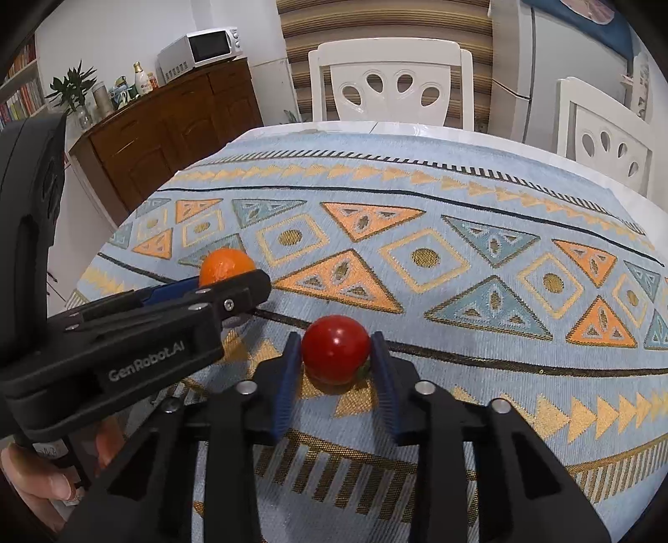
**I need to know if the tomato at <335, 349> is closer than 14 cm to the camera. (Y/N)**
Y.

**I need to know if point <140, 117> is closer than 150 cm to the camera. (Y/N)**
Y.

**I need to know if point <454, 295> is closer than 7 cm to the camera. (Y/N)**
N.

